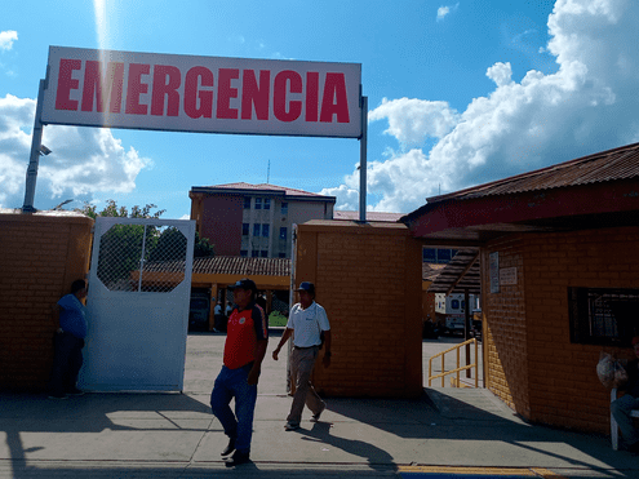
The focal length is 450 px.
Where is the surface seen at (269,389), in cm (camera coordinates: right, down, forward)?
(-85, 251, 756)

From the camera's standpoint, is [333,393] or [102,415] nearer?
[102,415]

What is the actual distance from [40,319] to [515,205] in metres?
6.74

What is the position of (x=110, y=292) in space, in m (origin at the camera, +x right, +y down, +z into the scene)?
(-3.19, 0.81, 6.86)

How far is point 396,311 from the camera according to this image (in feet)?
23.3

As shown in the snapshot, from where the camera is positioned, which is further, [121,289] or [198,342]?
[198,342]

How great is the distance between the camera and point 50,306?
6698mm

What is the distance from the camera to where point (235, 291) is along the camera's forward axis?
4.42 metres

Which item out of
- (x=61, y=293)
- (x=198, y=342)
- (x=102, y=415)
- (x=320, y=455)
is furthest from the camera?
(x=198, y=342)

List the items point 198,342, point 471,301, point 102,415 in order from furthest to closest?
1. point 471,301
2. point 198,342
3. point 102,415

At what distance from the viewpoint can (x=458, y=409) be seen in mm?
6440

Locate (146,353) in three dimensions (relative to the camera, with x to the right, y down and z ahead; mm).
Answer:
(-2629, 1728, 6832)

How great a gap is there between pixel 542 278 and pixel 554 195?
1.69 metres

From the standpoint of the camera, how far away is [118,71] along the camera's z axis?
7.79 metres

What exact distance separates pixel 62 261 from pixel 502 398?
23.2ft

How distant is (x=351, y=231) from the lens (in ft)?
23.7

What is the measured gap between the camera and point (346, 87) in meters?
8.05

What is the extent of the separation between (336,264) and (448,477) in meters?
3.72

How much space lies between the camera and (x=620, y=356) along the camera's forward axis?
5428mm

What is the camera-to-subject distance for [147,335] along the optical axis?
6856 mm

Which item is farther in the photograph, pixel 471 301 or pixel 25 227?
pixel 471 301

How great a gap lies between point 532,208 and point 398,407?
10.9 ft

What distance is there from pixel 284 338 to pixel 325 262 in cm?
175
